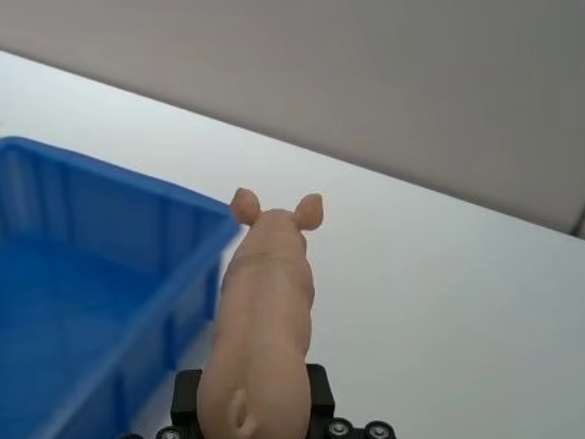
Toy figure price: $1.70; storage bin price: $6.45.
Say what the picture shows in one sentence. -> A gripper is holding a toy pig beside an open blue bin on a white surface.
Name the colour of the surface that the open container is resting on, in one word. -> White
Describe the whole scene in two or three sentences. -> A pinkish toy pig, seen from above and behind, is held between the black jaws of a gripper over a white surface. An open blue plastic bin sits to the left. Behind the white surface is a plain grey area.
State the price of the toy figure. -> $1.70
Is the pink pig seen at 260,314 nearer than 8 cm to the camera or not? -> no
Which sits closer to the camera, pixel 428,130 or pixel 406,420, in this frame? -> pixel 406,420
